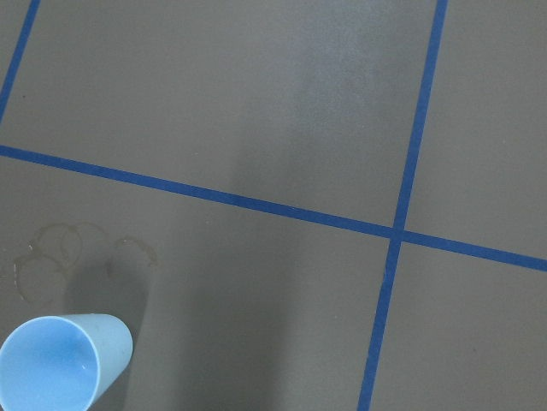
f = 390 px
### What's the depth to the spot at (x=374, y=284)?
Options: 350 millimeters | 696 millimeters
350 millimeters

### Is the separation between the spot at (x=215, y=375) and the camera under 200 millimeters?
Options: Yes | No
No

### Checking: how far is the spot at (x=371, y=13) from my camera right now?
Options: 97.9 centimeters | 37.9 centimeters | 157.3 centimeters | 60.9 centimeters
37.9 centimeters

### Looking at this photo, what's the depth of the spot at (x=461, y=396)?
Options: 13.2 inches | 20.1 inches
13.2 inches

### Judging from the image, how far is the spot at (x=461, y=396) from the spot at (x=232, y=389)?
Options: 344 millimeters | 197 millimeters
197 millimeters

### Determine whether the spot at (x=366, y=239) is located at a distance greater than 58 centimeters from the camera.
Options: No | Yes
No

